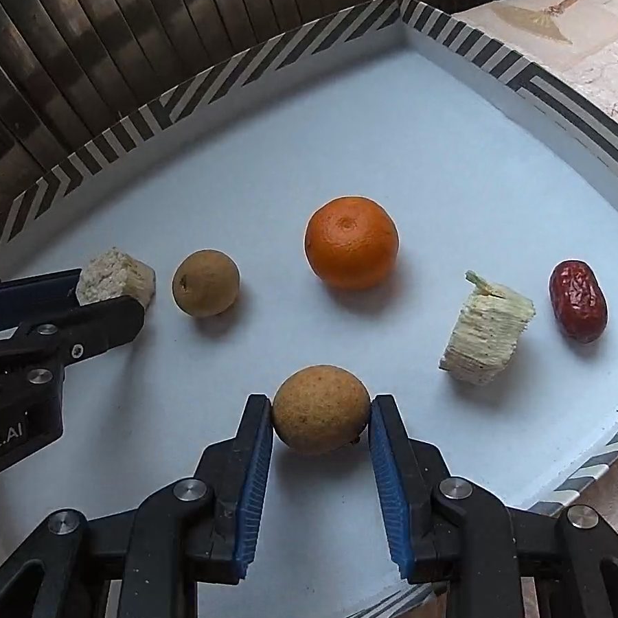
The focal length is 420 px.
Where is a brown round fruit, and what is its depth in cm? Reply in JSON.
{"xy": [322, 407], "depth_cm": 11.1}
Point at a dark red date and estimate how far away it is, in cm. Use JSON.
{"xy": [577, 299], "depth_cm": 11.8}
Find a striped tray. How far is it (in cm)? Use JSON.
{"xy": [501, 174], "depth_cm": 16.3}
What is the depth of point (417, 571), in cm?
6.4
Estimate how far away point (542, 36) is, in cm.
21.0
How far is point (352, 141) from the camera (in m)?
0.189
